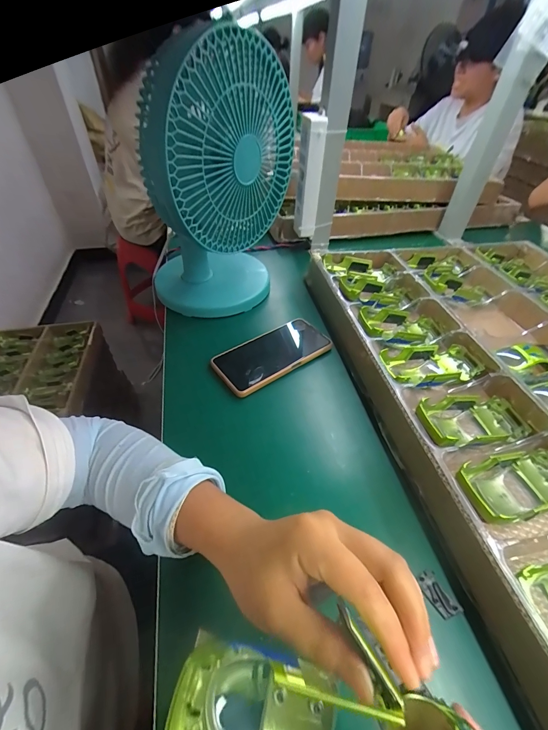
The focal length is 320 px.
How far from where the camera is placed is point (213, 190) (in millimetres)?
381

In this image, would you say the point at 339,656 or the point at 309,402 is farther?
the point at 309,402

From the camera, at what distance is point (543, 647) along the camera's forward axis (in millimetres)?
202

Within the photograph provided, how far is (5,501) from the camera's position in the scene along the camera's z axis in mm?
213

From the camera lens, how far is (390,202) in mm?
774

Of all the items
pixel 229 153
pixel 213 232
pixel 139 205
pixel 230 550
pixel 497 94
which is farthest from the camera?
pixel 139 205

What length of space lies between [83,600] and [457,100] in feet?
5.501

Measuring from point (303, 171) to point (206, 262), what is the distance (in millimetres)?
245

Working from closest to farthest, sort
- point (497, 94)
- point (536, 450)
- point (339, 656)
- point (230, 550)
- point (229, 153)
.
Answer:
1. point (339, 656)
2. point (230, 550)
3. point (536, 450)
4. point (229, 153)
5. point (497, 94)

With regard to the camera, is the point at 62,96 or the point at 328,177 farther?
the point at 62,96

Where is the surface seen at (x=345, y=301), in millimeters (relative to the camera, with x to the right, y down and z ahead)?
(105, -93, 463)

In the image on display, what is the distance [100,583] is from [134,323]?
134.6cm

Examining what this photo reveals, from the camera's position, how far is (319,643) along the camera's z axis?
0.144 metres

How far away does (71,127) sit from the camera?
1288 millimetres

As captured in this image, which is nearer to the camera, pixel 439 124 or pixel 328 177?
pixel 328 177

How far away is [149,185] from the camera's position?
1.199ft

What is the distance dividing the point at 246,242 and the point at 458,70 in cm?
119.1

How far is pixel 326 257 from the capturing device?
1.863 feet

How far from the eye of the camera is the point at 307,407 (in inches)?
15.14

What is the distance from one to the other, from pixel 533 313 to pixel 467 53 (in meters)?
1.079

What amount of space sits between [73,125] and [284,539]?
1750 mm

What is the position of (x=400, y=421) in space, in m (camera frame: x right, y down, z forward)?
(0.135, 0.060, 0.336)

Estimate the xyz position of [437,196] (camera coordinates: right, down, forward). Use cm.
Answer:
(39.3, -40.4, 75.5)
